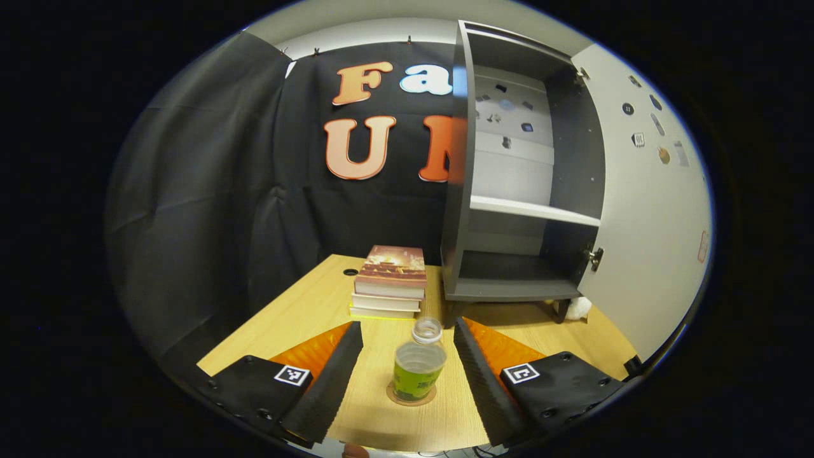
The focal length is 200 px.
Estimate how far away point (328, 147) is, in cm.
81.5
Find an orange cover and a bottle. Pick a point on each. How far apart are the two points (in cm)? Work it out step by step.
Orange cover: pixel (394, 263), depth ≈ 59.1 cm
Bottle: pixel (420, 353), depth ≈ 20.5 cm
Difference in the image plane ≈ 8.1 cm
Depth difference = 59.1 − 20.5 = 38.6 cm
Total distance = √(difference in the image plane² + depth difference²) = √(8.1² + 38.6²) = 39.4 cm
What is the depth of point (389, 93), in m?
0.721
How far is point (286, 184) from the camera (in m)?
0.843
